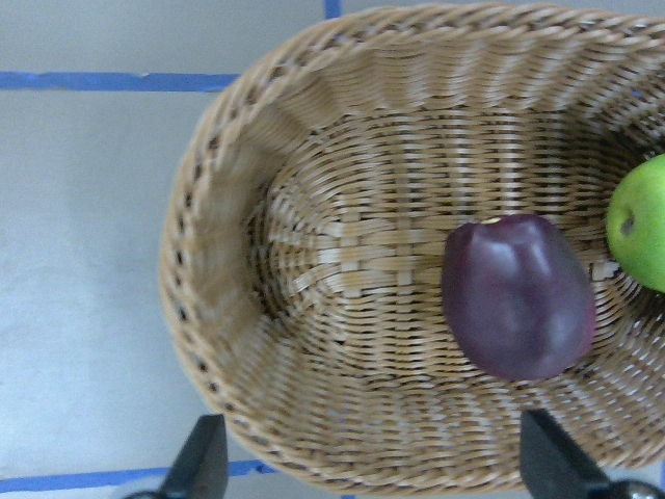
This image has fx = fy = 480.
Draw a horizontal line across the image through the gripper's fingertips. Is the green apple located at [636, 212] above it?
yes

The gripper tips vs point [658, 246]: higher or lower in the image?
lower

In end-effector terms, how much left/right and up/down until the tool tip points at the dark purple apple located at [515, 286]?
right by 7.8 centimetres and up by 3.0 centimetres

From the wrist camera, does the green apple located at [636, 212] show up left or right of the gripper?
right

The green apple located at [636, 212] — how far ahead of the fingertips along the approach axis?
about 11.3 centimetres

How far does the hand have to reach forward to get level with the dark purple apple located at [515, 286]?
about 8.3 centimetres

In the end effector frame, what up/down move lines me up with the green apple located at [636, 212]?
up by 6.6 centimetres

